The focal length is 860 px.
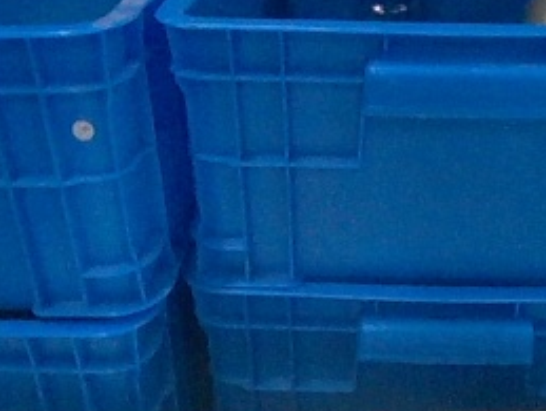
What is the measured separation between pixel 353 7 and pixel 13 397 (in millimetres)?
441

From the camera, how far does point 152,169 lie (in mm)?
473

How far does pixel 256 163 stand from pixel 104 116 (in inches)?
3.27

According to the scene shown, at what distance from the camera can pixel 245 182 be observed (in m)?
0.48

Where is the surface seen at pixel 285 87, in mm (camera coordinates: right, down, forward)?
(7, -60, 443)

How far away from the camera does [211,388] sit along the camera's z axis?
597mm

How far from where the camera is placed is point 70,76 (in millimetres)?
418

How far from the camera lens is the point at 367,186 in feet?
1.53

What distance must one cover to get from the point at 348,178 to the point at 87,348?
0.17 meters

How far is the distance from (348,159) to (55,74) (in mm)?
152

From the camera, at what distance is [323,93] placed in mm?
442

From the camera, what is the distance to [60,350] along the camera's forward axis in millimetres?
484

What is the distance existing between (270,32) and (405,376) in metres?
0.23

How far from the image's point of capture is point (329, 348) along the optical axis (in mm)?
519

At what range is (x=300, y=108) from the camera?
0.45 m

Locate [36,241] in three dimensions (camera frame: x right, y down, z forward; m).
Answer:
(-0.122, 0.020, 0.464)

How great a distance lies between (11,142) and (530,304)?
0.967 feet

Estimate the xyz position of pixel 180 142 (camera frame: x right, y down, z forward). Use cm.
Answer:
(-5.2, -3.6, 50.5)
